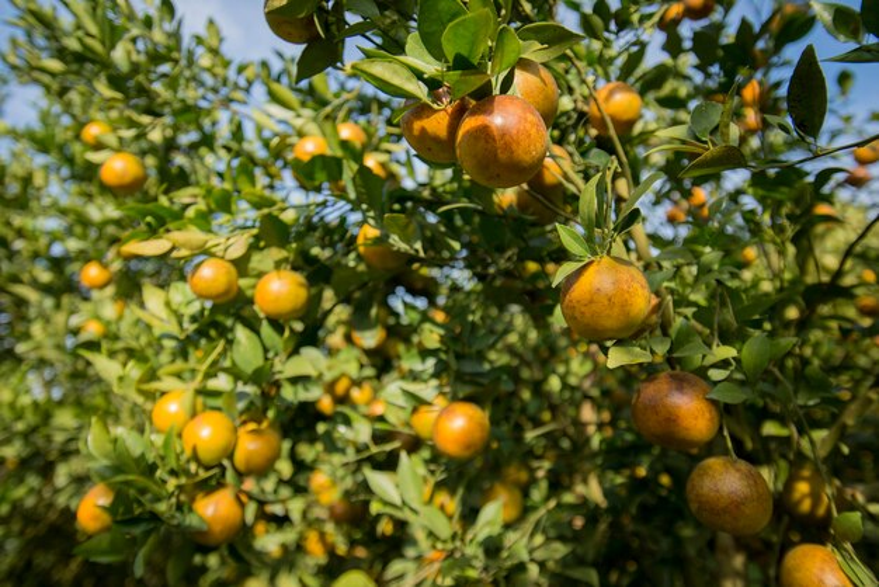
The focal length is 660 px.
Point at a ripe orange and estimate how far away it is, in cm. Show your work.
Position in the image: (501, 142)
Edge pixels: (472, 177), (531, 106)
Size in the image = √((531 - 472)² + (177 - 106)²) = 92 px
Actual size ≈ 6.3 cm
Distance from the camera = focal length × actual size / size in the image = 660 × 6.3 / 92 = 45.2 cm
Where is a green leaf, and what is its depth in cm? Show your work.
Position in the image: (808, 94)
Edge pixels: (808, 47), (808, 135)
Size in the image = 135 - 47 = 88 px
Actual size ≈ 6.6 cm
Distance from the camera = focal length × actual size / size in the image = 660 × 6.6 / 88 = 49.5 cm
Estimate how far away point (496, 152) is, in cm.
44.3
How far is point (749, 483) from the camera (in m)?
0.602
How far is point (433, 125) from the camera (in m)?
0.487
